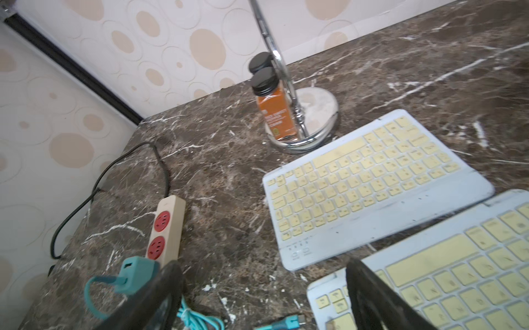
1. What two moves in the plane perpendicular to the gripper's axis would put the TCP in line with the chrome stand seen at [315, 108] (cm)?
I'd say 9.2 cm right and 2.2 cm up.
2. How far forward of the tool tip is the chrome stand, along the tool axis (cm)?
28.4 cm from the fingertips.
3. How far does the arm still need to advance before the fingertips are even with the power strip seen at [166, 231] (cm)?
17.9 cm ahead.
4. I need to line up with the power strip seen at [166, 231]. How far sideways (cm)?
Looks like 17.5 cm left.
